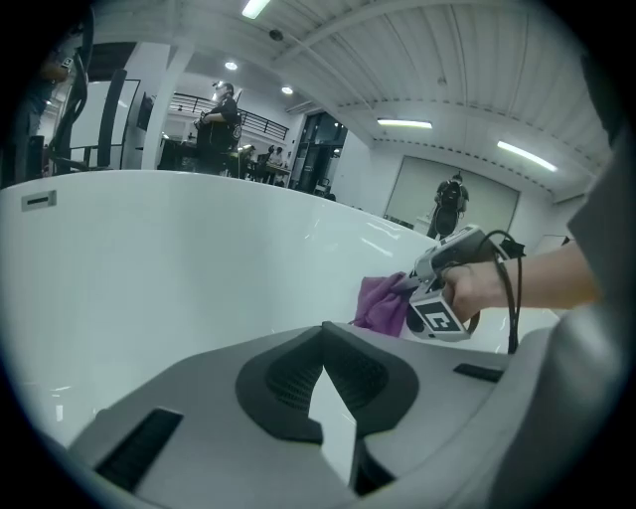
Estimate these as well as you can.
[request] pixel (212, 289) further from lens than pixel (237, 330)
[reply] No
[request] pixel (371, 233) further from lens than pixel (376, 177)
[reply] No
[request] What's the depth to pixel (221, 300) (m)?
[reply] 0.325
[request] Length of the straight line joining pixel (183, 322) and pixel (221, 300) (m)?
[reply] 0.109
[request] What's the distance from my viewpoint to pixel (183, 322) (m)?
[reply] 0.266
[request] From where this photo was taken, how far away is pixel (360, 275) (m)?
[reply] 0.366
